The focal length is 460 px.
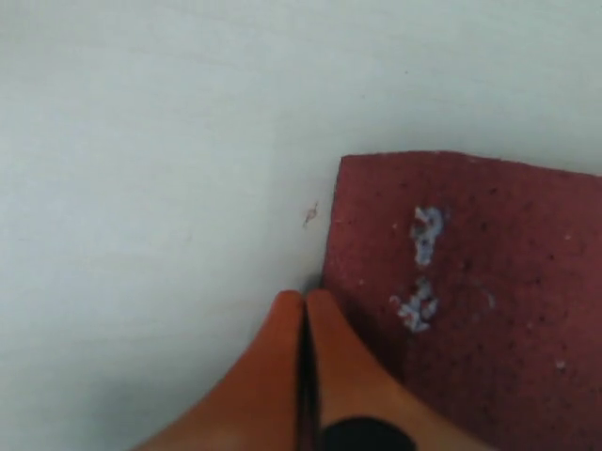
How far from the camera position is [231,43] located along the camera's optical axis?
127mm

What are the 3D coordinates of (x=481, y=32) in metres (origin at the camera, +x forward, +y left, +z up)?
(0.152, -0.059, 0.056)

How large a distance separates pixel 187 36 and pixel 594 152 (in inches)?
5.81

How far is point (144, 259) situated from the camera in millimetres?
124

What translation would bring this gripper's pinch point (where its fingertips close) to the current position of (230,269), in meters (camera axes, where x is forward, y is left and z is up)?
(0.011, 0.021, 0.014)

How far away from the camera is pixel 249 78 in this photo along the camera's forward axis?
0.424 ft

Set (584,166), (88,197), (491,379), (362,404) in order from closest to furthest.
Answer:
1. (362,404)
2. (491,379)
3. (88,197)
4. (584,166)

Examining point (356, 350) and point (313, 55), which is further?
point (313, 55)

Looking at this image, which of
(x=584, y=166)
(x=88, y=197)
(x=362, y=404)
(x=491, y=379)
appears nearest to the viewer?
(x=362, y=404)

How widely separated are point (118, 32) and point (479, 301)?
10.7 cm

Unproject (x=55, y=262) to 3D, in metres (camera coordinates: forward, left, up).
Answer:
(0.117, 0.061, -0.015)

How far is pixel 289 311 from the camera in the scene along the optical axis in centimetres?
10.2

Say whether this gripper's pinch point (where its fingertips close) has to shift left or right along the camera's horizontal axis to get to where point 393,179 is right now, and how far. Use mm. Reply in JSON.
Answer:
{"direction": "right", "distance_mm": 20}

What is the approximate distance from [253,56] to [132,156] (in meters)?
0.04

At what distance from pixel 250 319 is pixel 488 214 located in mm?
72

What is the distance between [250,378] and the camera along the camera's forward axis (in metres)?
0.08

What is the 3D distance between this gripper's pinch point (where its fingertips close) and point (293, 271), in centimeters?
2.1

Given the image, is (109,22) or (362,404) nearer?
(362,404)

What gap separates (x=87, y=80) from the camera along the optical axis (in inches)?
4.59

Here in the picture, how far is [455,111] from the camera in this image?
0.15 meters

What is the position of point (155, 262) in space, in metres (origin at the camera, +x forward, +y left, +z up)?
(0.124, 0.039, -0.016)

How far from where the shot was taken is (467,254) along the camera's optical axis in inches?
3.73

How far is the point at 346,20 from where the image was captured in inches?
5.40

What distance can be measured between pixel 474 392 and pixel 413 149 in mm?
75

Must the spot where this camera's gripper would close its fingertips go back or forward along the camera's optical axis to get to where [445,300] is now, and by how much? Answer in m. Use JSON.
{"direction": "back", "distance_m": 0.025}

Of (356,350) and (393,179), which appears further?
(393,179)

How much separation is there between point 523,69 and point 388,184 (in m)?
0.08
